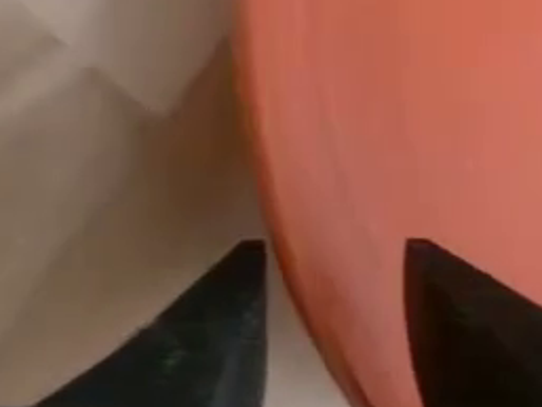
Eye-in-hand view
### what is distance of pixel 112,79 to the camera
In millimetres, please. Number only.
89

### the depth at pixel 277,188? In millimetres, please. Number only.
91

### distance from camera to pixel 357,321? In millimetres, please. Number only.
101

